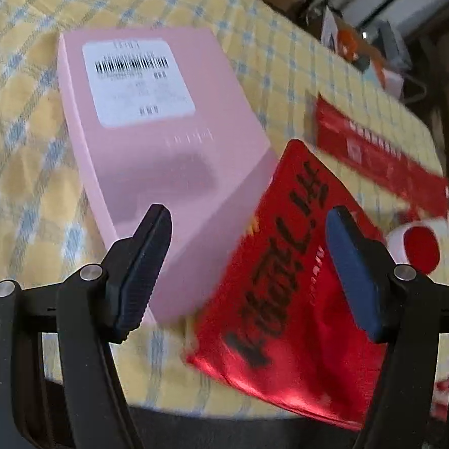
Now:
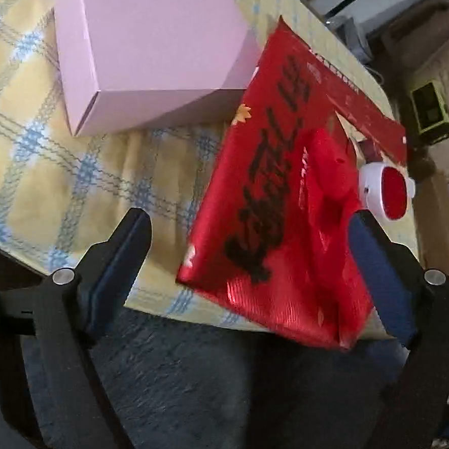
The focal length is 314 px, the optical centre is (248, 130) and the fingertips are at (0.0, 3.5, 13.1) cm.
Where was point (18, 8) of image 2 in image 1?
[49, 196]
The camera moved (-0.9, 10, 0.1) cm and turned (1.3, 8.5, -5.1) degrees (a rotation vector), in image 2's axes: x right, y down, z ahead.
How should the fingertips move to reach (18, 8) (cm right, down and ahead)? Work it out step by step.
In image 1: (49, 196)
Lens distortion: too large to triangulate
Depth ≈ 13.2 cm
Right of the camera ≈ -13.0 cm
Down from the camera ≈ -6.9 cm
Offset = (right, down, depth) - fingertips = (-13.0, -6.9, 13.2) - (0.0, 3.5, 13.1) = (-13.0, -10.4, 0.1) cm
Between the fingers? no
